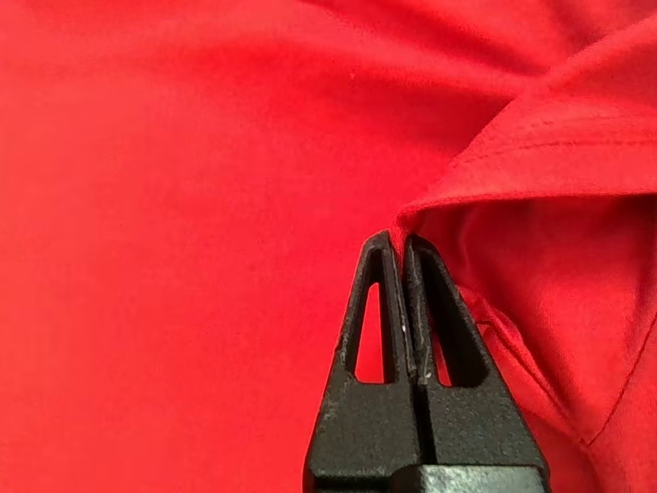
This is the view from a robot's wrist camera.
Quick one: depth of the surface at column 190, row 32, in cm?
Approx. 18.8 cm.

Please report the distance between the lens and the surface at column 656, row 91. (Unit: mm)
Approx. 109 mm.

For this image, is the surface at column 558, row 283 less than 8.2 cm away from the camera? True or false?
False.

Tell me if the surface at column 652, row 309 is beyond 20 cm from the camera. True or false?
False.

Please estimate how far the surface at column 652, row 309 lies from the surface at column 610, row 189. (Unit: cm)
Approx. 3.4 cm.

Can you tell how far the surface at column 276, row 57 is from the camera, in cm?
Approx. 16.8 cm.

